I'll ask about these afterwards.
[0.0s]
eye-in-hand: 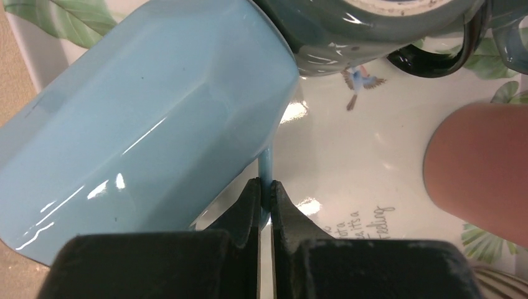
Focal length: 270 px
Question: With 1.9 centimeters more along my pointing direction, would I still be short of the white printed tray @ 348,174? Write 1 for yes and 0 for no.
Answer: 1

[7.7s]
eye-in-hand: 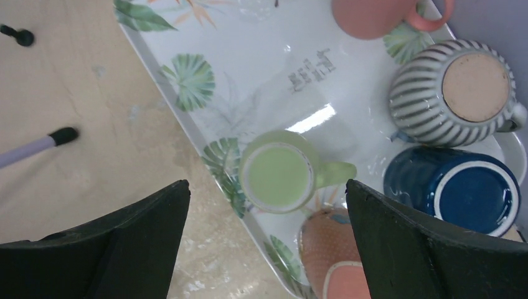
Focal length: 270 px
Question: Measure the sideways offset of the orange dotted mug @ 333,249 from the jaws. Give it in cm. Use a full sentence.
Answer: Measured left/right from the fingertips, the orange dotted mug @ 333,249 sits 5.7 centimeters to the right.

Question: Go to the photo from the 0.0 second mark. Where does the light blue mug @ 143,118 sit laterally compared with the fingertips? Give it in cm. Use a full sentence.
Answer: For the fingers to line up with the light blue mug @ 143,118, the hand should shift 4.0 centimeters to the left.

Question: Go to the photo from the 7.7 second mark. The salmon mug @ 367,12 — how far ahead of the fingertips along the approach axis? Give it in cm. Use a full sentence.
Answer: Only counting the approach direction, the salmon mug @ 367,12 is forward of the fingertip plane by 19.5 centimeters.

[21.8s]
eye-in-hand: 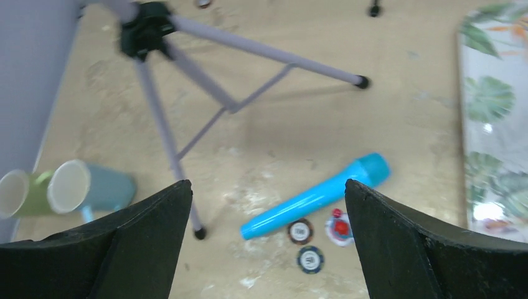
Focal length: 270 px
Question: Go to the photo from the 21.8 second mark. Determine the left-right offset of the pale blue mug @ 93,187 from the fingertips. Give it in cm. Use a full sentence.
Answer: The left/right gap between the gripper fingers and the pale blue mug @ 93,187 measures 26.9 centimeters to the left.

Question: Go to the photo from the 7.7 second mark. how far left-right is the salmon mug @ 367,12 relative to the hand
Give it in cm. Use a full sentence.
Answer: Centering the tool tip on the salmon mug @ 367,12 calls for a sideways translation of 9.8 centimeters to the right.

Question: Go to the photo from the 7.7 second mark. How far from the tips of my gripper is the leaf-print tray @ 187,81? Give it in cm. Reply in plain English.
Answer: Straight-line range from the fingertips to the leaf-print tray @ 187,81: 22.9 centimeters.

